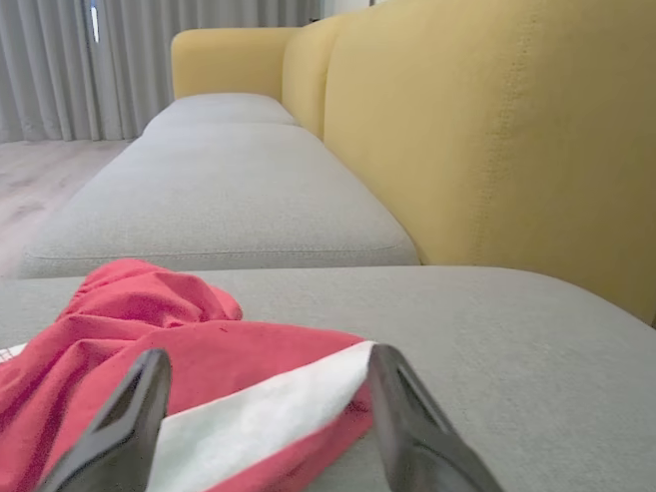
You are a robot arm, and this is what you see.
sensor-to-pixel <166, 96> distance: 353 cm
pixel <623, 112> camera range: 61 cm
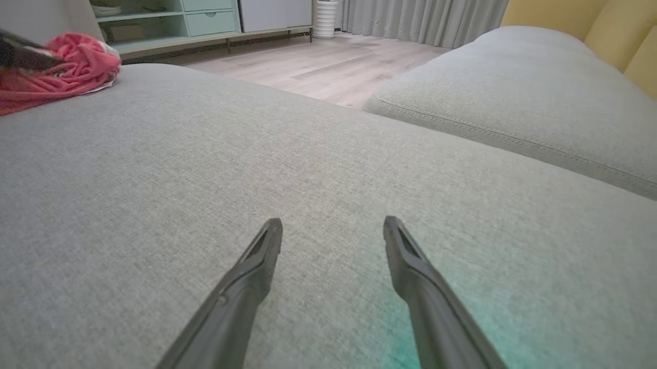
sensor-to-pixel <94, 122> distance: 22 cm
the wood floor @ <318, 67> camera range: 192 cm
